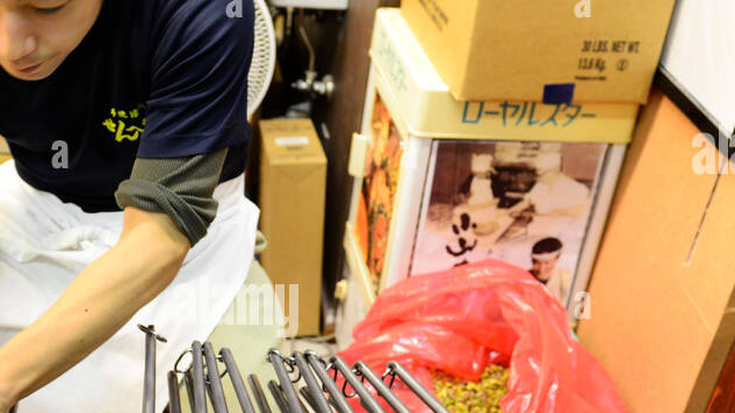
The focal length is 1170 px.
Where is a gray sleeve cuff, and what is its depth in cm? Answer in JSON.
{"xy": [175, 191], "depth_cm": 137.6}
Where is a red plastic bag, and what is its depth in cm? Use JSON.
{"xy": [538, 397], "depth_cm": 167.5}
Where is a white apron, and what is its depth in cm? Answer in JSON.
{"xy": [9, 303], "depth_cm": 156.9}
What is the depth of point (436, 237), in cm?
205.9
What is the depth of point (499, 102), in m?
1.904
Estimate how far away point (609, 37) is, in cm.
179.9
